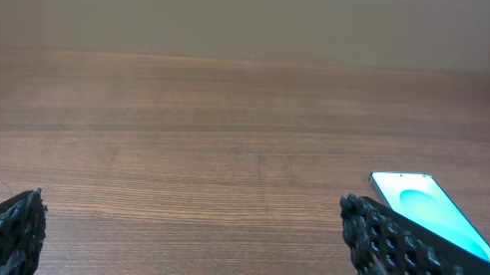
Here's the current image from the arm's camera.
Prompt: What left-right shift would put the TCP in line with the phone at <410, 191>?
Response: Just about 0.221 m right.

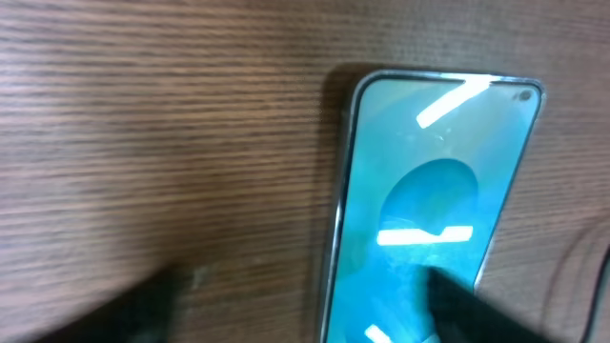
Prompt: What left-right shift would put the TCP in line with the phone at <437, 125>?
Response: Just about 0.041 m right.

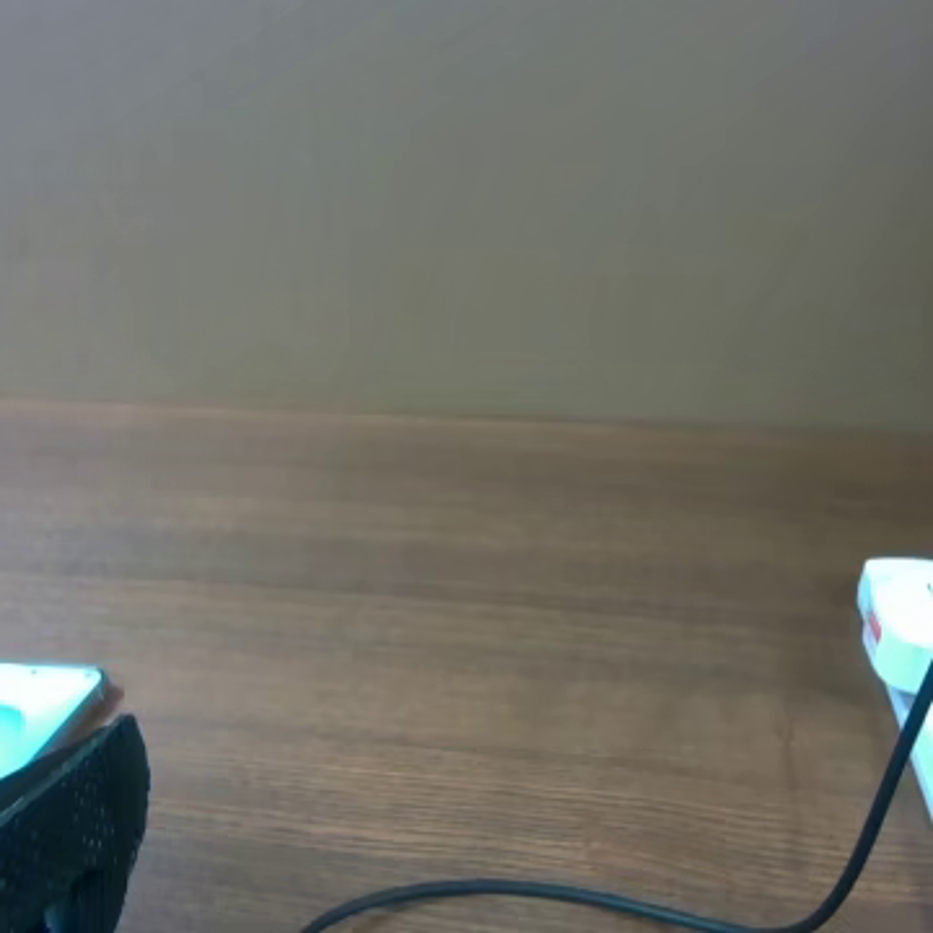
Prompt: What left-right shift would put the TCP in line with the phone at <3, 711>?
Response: Just about 0.227 m left.

